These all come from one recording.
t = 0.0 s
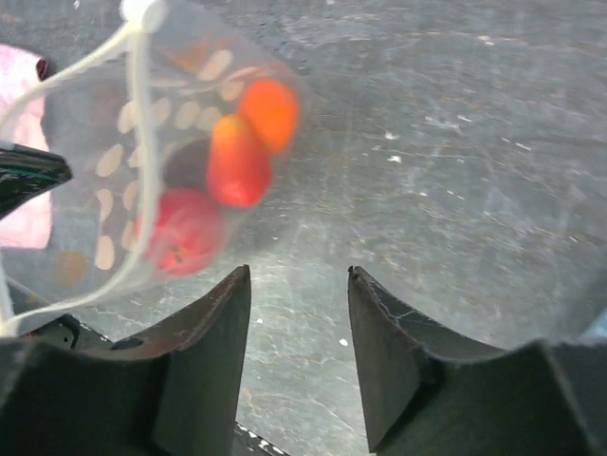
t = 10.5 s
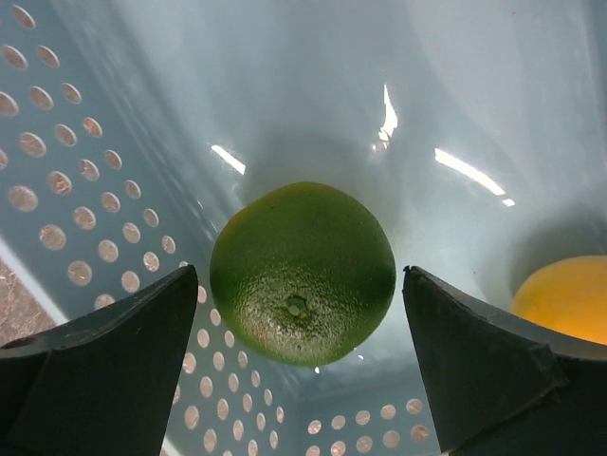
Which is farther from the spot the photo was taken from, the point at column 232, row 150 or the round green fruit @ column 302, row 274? The point at column 232, row 150
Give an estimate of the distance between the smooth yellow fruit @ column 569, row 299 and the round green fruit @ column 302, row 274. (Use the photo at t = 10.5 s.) 4.0 inches
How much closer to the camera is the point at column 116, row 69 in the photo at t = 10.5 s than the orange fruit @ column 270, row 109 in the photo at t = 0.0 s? 7.3 inches
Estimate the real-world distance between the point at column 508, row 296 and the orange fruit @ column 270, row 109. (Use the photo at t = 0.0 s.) 11.6 inches
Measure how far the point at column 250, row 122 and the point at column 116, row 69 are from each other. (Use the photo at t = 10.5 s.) 2.5 inches
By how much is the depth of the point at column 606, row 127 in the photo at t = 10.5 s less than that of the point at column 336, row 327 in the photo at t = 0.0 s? 10.0 inches
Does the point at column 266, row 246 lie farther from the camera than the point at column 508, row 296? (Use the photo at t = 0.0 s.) Yes
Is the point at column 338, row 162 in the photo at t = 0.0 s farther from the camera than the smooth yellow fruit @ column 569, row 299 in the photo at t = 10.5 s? Yes
